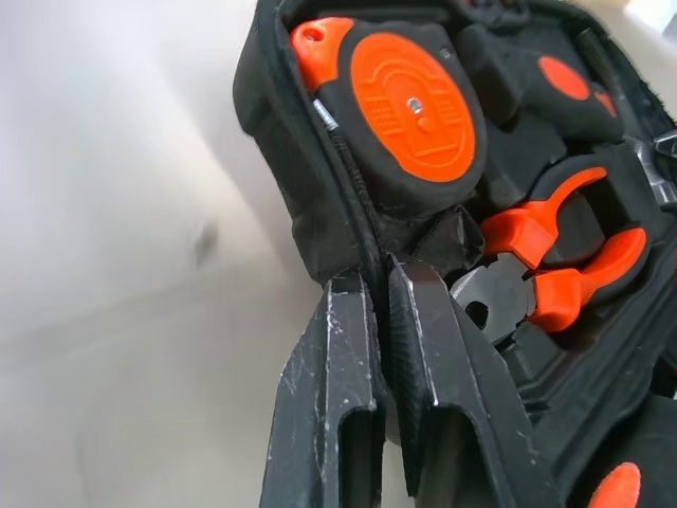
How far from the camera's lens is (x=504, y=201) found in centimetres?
11.6

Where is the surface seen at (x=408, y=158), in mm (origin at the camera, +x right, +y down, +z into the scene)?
(15, -22, 91)

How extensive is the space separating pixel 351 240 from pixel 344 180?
0.012 m

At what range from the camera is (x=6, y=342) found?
0.090 metres

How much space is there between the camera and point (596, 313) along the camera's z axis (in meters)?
0.122

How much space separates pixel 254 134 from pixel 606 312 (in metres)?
0.111

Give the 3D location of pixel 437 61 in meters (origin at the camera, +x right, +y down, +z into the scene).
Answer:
(0.025, -0.051, 0.107)

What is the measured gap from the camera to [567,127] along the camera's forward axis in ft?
0.427

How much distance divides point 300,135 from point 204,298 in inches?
2.04

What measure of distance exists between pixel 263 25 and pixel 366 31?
2.5cm

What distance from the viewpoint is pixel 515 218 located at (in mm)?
112

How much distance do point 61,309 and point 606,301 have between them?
14.7cm

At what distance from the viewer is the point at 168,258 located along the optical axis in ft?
0.366

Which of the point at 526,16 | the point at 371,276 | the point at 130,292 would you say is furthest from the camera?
the point at 526,16

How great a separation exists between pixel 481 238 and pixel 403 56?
0.050 m

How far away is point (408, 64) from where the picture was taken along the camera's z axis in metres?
0.101

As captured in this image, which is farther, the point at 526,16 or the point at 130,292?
the point at 526,16

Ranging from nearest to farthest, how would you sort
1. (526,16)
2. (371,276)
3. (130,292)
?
(371,276)
(130,292)
(526,16)

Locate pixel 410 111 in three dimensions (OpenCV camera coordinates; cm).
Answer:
(1.7, -3.4, 9.6)

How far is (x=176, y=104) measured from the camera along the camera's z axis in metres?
0.138

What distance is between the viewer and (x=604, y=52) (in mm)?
167

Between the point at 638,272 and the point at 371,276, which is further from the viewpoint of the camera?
the point at 638,272

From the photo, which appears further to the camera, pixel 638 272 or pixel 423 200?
pixel 638 272
